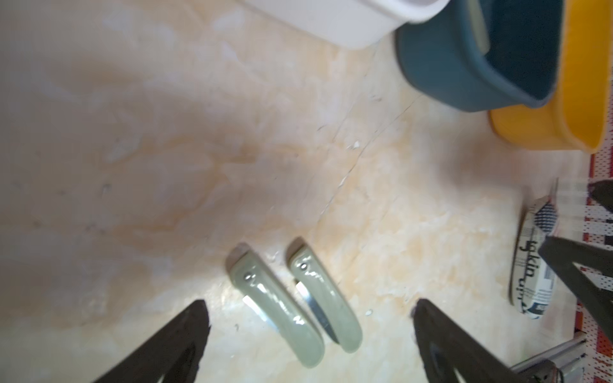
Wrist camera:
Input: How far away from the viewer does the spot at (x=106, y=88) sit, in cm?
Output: 11 cm
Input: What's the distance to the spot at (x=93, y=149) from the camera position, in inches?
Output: 4 in
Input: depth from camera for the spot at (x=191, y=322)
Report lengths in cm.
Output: 8 cm
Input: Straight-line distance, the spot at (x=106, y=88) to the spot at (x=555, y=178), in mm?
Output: 605 mm
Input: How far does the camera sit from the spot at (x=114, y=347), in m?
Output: 0.12 m
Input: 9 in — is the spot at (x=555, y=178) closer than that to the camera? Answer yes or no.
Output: no
